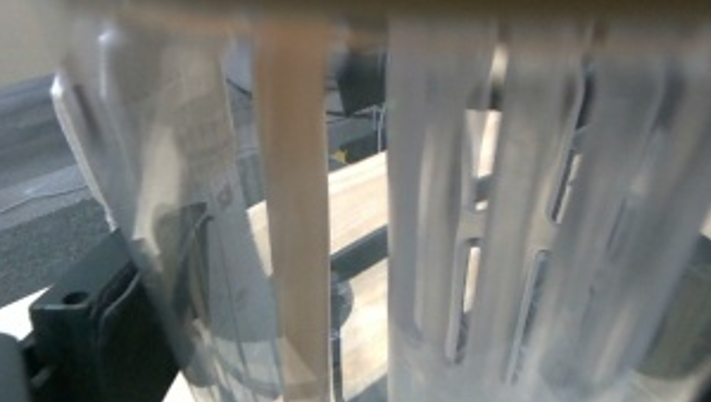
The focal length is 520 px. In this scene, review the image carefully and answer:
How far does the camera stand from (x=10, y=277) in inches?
45.69

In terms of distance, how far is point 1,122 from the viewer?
5.574 ft

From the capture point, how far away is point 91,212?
1.33 meters

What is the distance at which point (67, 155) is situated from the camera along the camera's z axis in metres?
1.54

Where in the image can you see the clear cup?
(217, 210)

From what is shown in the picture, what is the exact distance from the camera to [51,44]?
3.992ft
